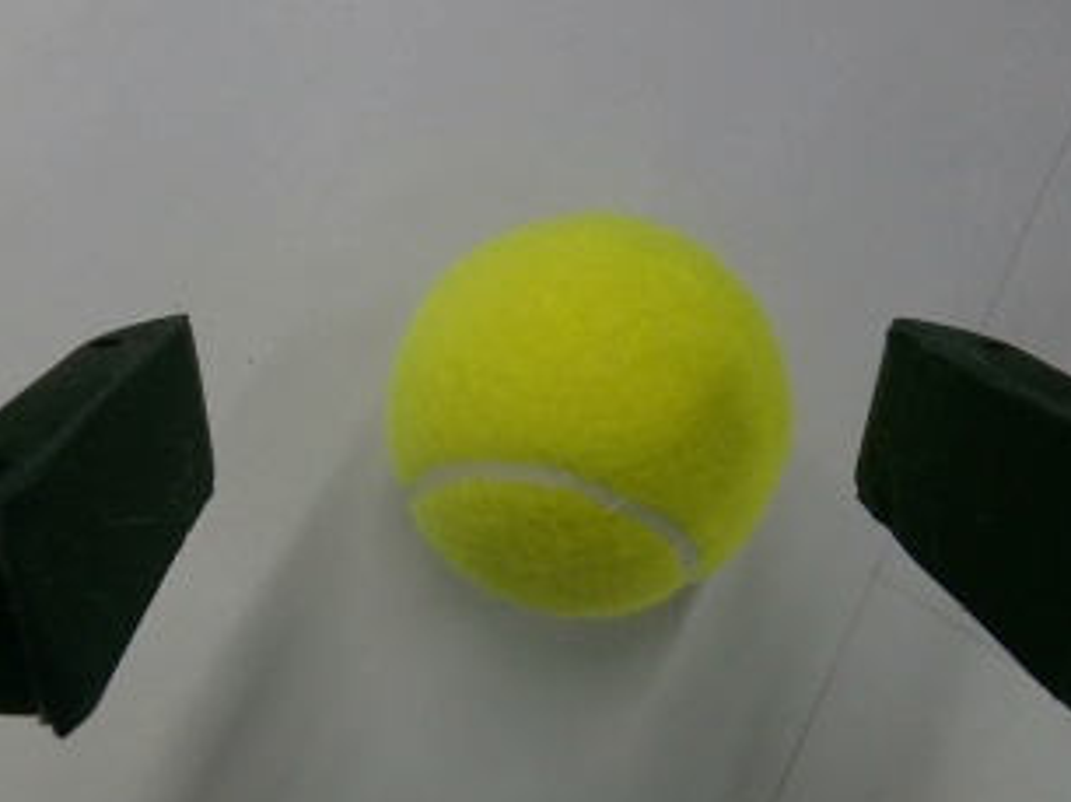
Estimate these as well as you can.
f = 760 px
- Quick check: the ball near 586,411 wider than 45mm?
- yes
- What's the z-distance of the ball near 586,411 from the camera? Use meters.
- 0.098m
